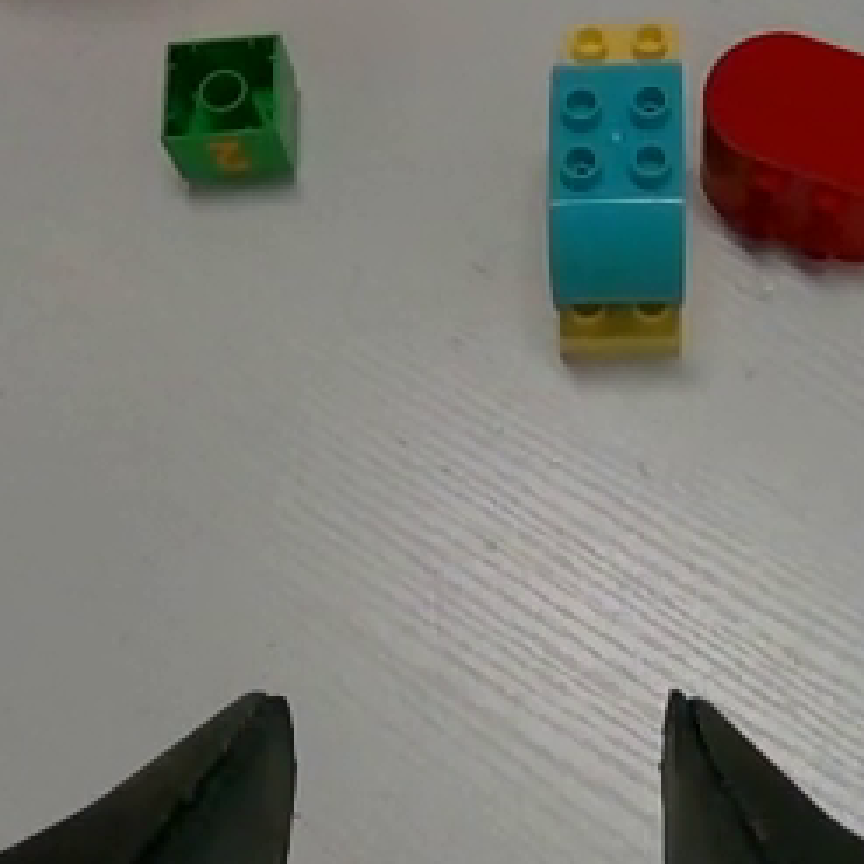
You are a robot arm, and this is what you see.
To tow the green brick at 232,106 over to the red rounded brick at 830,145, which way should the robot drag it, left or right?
Right.

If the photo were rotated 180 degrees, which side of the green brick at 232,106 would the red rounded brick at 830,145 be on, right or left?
Left.

